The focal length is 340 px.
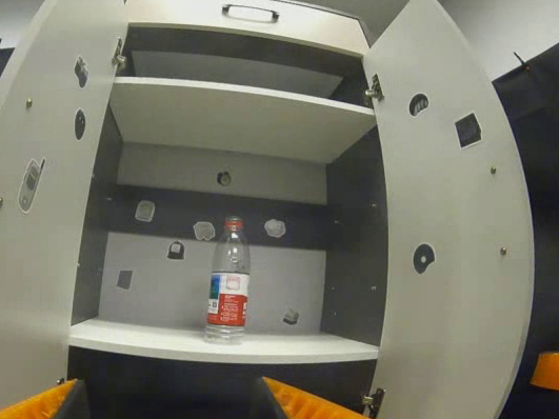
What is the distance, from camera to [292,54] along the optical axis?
0.637m

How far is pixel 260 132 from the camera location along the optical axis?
67.3cm

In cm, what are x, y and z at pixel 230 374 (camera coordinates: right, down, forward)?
(-8.2, 39.6, 63.4)

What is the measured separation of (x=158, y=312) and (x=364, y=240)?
449 millimetres

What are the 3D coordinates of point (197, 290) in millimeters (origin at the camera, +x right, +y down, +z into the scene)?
(-169, 195, 682)

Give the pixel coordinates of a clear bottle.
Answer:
(227, 279)

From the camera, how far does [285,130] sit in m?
0.663

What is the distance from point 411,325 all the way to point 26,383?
46.8 centimetres

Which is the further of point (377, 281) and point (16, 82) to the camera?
point (377, 281)

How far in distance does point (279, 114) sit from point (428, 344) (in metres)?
0.490

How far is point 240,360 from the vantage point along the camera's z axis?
0.429 metres

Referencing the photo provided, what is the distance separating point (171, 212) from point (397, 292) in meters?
0.488

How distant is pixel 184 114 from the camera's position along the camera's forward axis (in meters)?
0.595

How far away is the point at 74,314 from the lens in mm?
422

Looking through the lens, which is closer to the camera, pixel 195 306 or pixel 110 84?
pixel 110 84

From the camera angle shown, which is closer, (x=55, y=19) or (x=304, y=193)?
(x=55, y=19)

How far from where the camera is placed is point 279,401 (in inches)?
4.85

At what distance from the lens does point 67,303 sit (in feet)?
1.113
